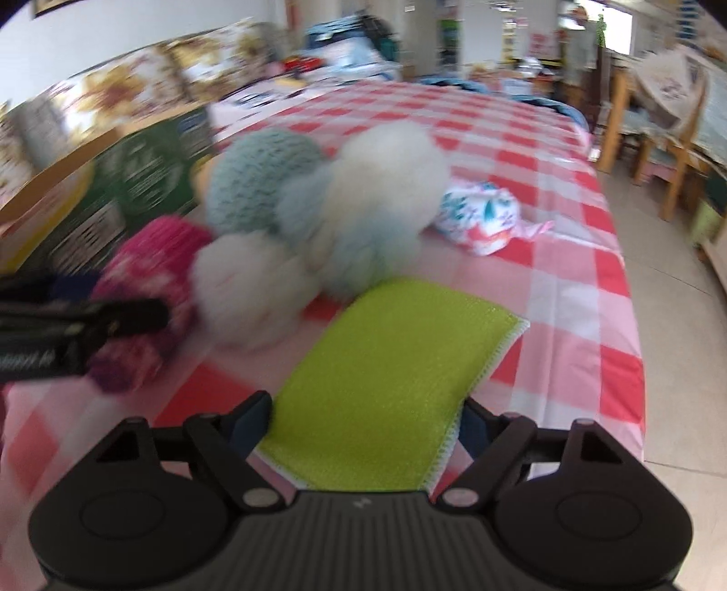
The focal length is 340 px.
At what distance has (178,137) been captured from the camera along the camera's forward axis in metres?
0.23

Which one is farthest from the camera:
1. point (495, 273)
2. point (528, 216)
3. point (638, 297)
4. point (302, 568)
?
point (638, 297)

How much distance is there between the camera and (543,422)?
13.7 cm

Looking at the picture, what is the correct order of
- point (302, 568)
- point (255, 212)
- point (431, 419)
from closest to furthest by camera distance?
point (302, 568) < point (431, 419) < point (255, 212)

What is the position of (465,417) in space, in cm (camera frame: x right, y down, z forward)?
(3.5, 3.3, 10.8)

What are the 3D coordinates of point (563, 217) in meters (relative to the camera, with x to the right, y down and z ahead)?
(0.179, -0.090, 0.254)

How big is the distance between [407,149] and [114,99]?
43.45 inches

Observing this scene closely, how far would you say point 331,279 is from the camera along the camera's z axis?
17.7 centimetres

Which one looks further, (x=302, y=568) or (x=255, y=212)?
(x=255, y=212)

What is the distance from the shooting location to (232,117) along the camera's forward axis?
0.87m

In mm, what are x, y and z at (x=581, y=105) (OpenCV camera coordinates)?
(1354, -1323, 1451)

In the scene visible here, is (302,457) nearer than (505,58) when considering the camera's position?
Yes

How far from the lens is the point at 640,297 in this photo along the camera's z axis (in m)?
0.75

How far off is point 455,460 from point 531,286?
129 mm

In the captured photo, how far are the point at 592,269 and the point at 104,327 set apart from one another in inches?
11.96

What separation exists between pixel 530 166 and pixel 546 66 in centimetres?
351.0

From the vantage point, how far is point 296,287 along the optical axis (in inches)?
6.82

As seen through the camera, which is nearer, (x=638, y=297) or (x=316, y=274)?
(x=316, y=274)

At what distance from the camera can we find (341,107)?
51.8 centimetres

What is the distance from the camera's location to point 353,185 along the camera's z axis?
0.16 metres

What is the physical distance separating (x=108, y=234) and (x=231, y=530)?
259 millimetres

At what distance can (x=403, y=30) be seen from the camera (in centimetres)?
268.1

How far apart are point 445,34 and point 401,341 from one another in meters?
4.94
